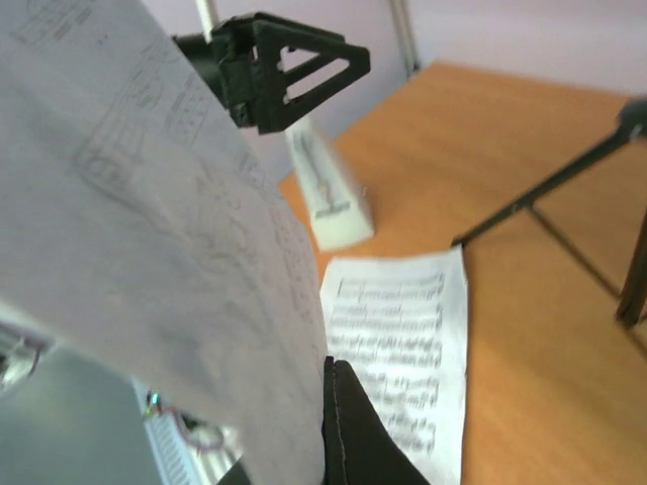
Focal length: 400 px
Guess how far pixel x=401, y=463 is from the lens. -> Roughly 5.2cm.
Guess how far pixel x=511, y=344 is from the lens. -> Roughly 44.3cm.
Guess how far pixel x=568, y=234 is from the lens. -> Roughly 50.1cm.
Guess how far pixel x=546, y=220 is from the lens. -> Roughly 52.3cm.
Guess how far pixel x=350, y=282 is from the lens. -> Roughly 57.9cm.
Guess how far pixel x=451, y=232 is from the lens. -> Roughly 57.2cm.
